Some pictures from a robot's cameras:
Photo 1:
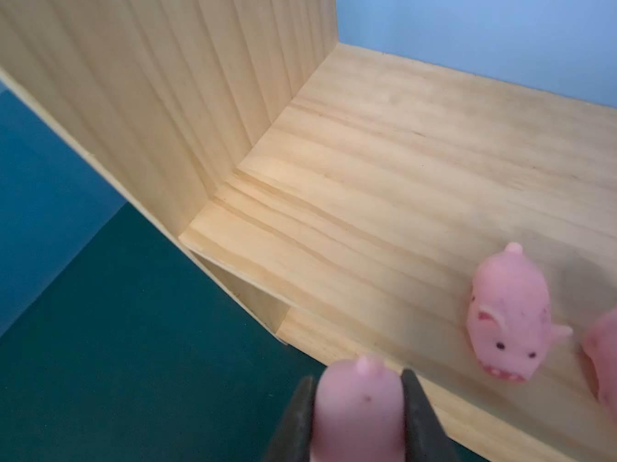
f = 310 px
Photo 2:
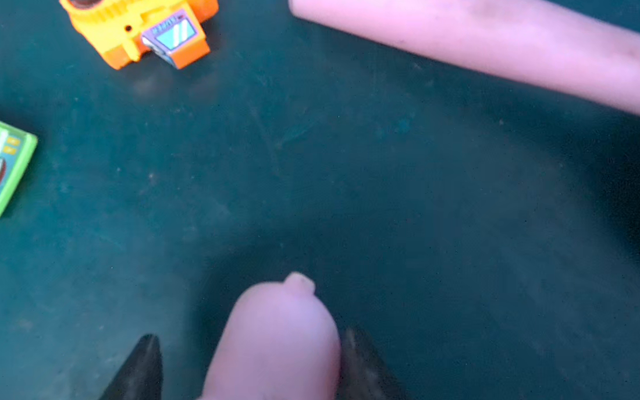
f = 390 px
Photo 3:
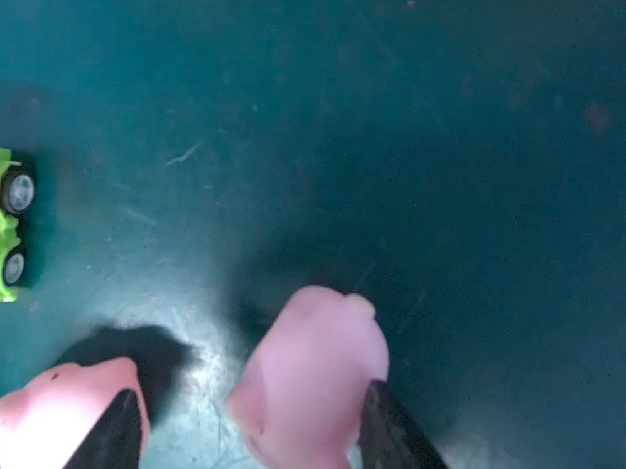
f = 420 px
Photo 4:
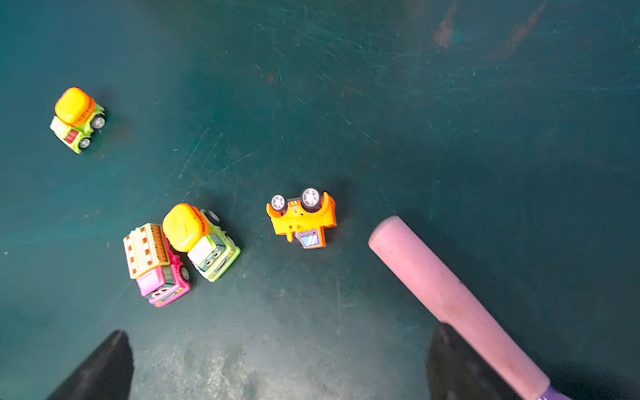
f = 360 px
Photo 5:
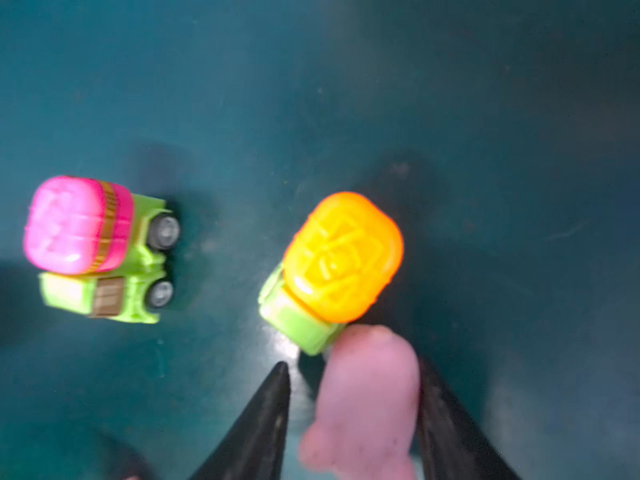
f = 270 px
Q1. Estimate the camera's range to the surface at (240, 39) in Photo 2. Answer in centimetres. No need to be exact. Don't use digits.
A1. thirteen centimetres

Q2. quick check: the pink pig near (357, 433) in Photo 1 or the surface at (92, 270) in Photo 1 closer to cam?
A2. the pink pig near (357, 433) in Photo 1

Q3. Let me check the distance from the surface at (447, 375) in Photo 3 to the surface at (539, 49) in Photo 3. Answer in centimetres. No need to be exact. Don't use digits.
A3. eight centimetres

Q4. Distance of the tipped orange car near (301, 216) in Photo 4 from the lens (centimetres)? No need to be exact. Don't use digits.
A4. twenty-four centimetres

